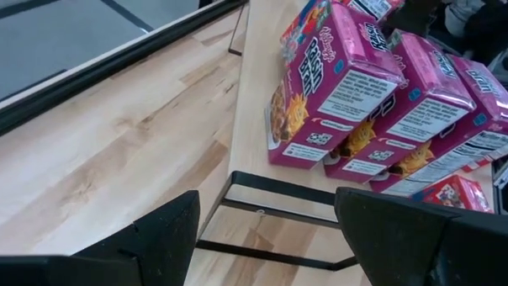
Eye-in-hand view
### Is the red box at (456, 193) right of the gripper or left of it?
right

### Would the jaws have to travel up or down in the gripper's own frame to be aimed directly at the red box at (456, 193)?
down

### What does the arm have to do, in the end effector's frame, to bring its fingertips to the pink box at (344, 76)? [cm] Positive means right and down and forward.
5.3, -4.3, 7.8

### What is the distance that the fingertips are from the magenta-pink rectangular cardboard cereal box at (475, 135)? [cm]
17.8

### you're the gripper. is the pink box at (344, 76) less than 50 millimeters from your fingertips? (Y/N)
N

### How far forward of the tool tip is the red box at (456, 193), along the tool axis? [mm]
243

